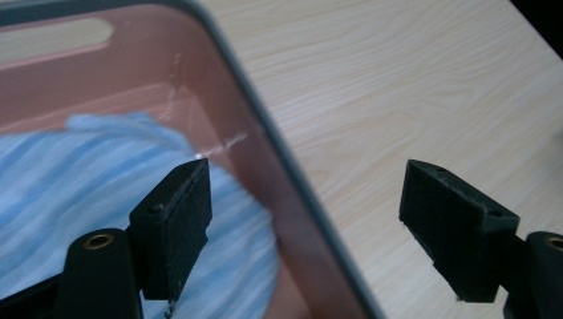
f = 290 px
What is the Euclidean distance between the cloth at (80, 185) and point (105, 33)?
Somewhere around 0.172 m.
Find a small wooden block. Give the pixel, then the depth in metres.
I'd need a view that shows the small wooden block, and this one doesn't.
